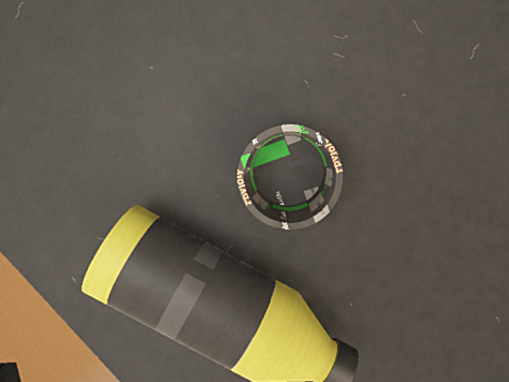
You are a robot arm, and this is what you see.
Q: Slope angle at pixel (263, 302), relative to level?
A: 49 degrees
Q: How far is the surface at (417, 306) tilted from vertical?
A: 90 degrees
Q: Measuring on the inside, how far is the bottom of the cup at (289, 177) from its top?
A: 0.042 m
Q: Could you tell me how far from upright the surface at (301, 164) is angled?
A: 90 degrees
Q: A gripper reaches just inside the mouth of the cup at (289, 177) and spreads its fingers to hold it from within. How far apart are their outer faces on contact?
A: 0.048 m
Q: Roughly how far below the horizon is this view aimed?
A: 82 degrees
